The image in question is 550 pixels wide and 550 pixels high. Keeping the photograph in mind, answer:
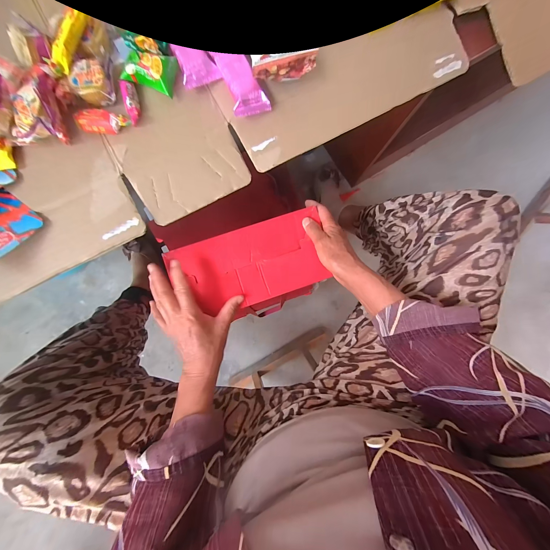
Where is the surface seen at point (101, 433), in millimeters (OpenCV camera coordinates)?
(-225, 206, 305)

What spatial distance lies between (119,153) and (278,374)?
654 millimetres

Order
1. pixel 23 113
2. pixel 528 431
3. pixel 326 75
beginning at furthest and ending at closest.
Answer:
1. pixel 326 75
2. pixel 23 113
3. pixel 528 431

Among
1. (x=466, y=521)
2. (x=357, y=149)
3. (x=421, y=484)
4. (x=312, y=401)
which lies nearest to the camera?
(x=466, y=521)

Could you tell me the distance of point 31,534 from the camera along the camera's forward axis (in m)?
0.697

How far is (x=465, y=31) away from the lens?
327 mm

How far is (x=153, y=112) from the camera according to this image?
11.23 inches

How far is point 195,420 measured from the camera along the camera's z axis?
295 millimetres

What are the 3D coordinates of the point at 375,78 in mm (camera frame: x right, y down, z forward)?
(132, -257, 308)

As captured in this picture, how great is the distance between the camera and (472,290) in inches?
11.94

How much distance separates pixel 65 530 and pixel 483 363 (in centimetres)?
124.1

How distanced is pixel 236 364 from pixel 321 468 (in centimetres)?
51.5

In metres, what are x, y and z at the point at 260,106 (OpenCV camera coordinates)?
(-0.017, -0.201, 0.279)

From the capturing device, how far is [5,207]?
271 millimetres

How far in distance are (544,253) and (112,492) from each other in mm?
1243

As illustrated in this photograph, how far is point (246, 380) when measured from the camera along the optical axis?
675 millimetres

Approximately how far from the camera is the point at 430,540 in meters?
0.145

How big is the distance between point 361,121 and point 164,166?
0.260 m

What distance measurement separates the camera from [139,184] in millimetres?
285

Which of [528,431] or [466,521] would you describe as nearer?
[466,521]

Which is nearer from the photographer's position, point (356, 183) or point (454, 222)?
point (454, 222)

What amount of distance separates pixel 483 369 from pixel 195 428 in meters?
0.328

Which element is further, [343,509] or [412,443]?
[412,443]
